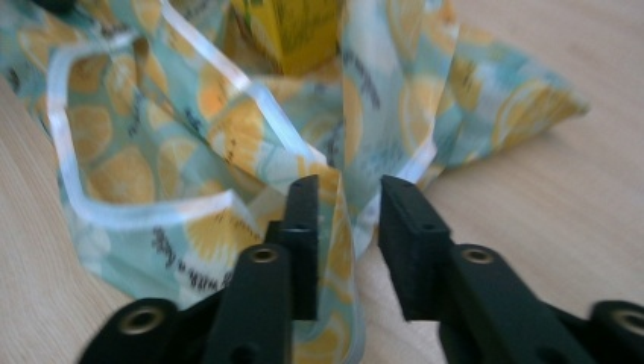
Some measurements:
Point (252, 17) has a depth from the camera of 7.6 inches.
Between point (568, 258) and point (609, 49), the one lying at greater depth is point (609, 49).
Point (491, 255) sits 2.7 inches from the camera.
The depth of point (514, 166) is 6.8 inches.
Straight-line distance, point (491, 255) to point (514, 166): 5.0 inches.
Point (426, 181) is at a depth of 6.6 inches.
